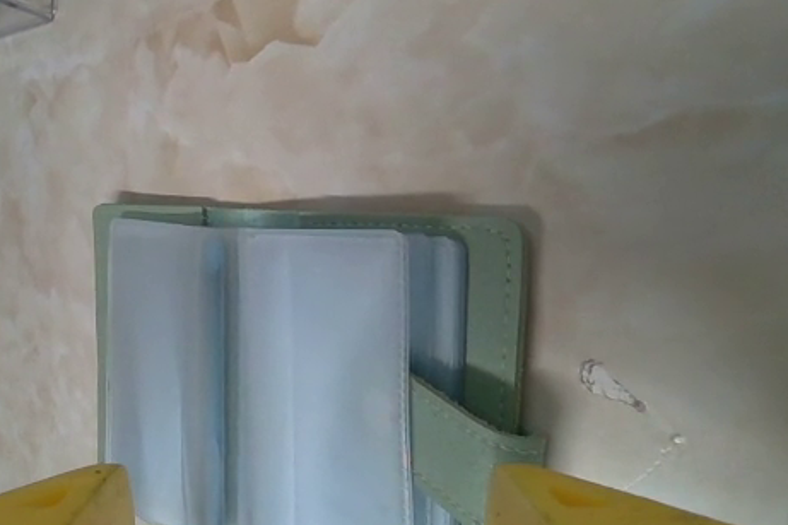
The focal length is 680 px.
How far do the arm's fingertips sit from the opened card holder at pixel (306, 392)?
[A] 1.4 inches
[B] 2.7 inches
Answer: [B]
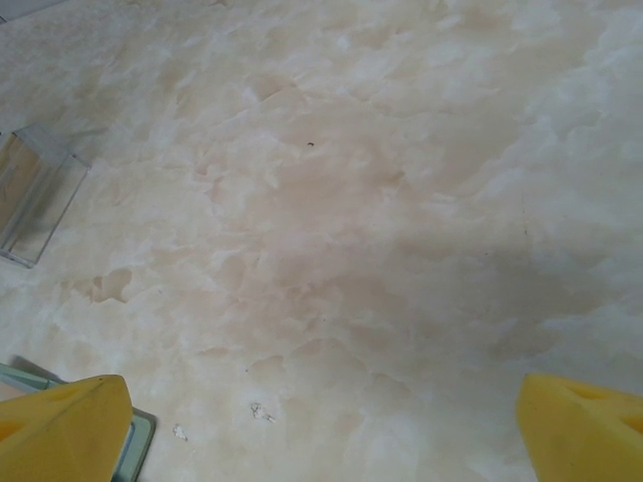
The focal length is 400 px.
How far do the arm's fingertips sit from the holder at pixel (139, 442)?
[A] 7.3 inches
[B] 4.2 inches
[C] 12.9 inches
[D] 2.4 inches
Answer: [A]
